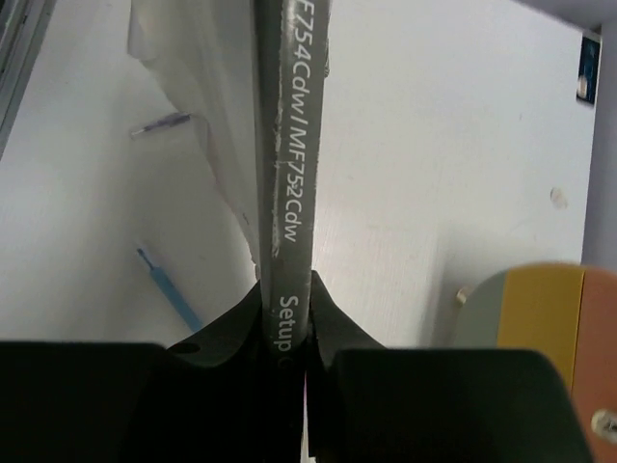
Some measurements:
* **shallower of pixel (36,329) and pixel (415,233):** pixel (36,329)
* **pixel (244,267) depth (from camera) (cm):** 40
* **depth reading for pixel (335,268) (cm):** 43
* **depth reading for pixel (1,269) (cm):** 35
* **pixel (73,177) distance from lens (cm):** 37
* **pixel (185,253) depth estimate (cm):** 39
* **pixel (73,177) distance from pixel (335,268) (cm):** 29
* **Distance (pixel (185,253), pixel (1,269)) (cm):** 17
